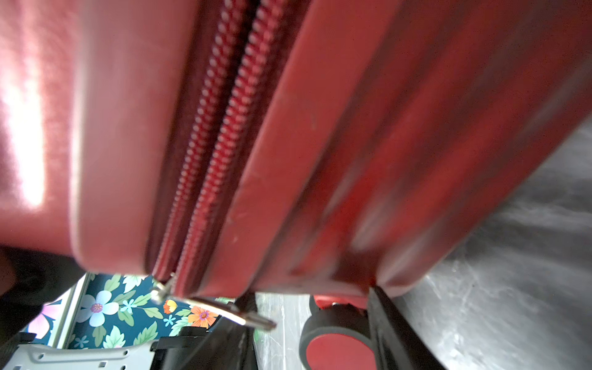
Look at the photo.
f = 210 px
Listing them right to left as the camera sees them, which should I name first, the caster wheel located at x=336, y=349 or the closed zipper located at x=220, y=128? The caster wheel
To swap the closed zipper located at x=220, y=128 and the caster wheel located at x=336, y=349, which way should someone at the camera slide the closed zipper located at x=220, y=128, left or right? Right
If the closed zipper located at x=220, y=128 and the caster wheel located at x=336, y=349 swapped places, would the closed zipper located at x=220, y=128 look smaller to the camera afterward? Yes
